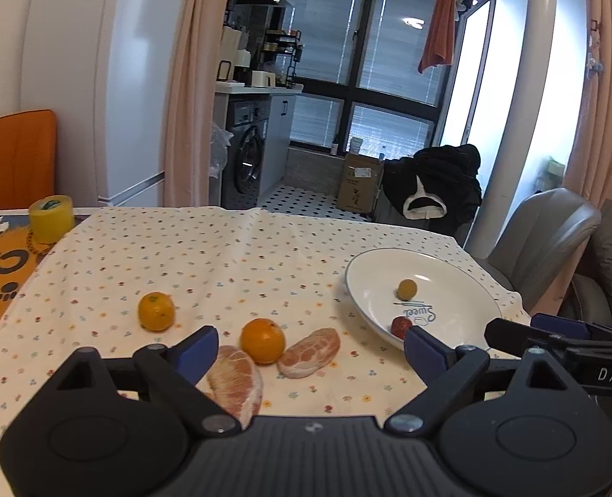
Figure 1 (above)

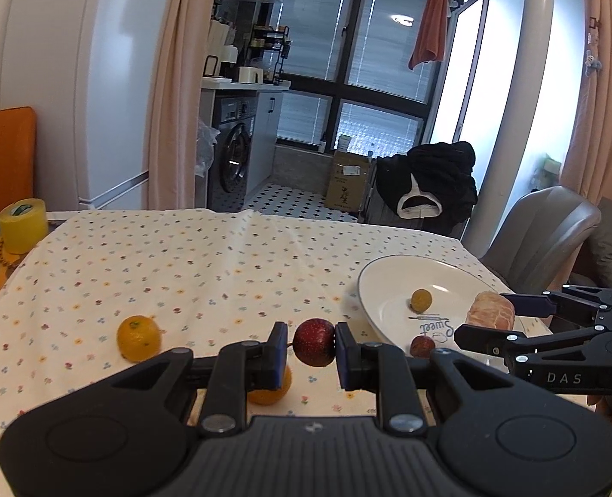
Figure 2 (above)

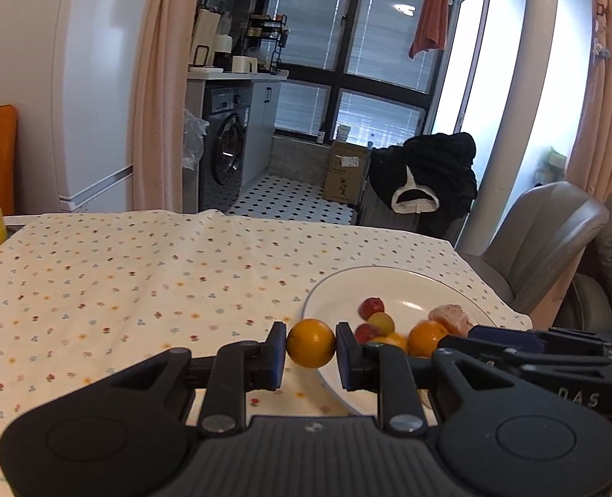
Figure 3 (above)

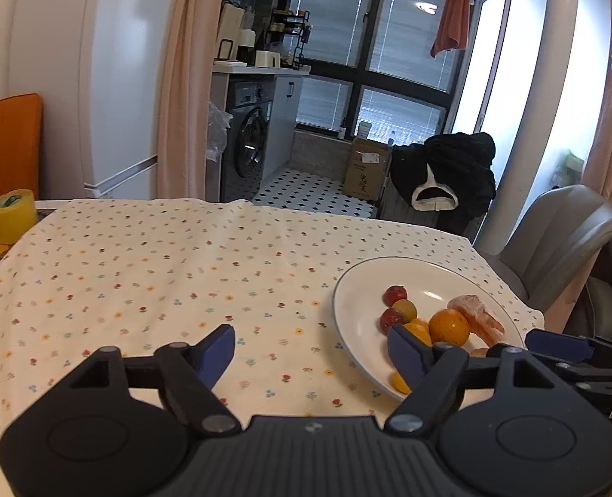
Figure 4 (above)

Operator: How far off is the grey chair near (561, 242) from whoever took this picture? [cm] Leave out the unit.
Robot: 84.6
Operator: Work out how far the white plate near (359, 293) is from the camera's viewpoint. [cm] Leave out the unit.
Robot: 31.9
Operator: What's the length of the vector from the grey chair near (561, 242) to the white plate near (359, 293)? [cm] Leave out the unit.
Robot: 98.3
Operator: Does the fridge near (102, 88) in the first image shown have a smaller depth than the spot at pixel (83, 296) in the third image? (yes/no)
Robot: No.
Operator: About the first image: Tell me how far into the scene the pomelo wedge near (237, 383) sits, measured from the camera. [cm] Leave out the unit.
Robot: 23.7
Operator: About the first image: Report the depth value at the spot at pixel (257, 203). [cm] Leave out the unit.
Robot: 243.5
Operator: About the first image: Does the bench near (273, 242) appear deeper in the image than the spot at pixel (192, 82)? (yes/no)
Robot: No.
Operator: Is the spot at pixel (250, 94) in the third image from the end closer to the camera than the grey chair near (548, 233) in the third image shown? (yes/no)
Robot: No.
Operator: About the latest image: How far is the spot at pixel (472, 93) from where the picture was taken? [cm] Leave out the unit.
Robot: 185.1
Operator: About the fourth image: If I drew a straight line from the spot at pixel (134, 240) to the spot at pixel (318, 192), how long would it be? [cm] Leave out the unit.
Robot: 218.4
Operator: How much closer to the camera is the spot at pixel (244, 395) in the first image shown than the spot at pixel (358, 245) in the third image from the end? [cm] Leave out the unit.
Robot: 26.8
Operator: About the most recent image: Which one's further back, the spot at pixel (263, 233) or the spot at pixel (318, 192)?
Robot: spot at pixel (318, 192)
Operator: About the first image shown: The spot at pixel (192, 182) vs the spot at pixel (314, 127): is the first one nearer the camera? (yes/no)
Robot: Yes.
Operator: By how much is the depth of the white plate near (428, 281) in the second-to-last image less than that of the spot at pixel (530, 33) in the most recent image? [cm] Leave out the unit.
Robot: 62.6
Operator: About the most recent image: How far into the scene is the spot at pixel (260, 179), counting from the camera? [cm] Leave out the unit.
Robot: 219.5
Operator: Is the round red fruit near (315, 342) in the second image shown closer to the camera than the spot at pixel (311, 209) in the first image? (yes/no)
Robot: Yes.
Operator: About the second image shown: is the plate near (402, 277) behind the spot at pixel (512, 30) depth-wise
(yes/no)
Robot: No.
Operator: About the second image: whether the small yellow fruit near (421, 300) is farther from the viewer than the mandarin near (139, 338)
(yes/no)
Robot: Yes.
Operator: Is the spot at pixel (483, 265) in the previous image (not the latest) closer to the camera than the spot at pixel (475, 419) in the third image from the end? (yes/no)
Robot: No.
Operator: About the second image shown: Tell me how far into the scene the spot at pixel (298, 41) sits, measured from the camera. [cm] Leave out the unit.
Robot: 242.4
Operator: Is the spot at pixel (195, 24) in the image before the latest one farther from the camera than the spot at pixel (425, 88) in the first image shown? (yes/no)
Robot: No.
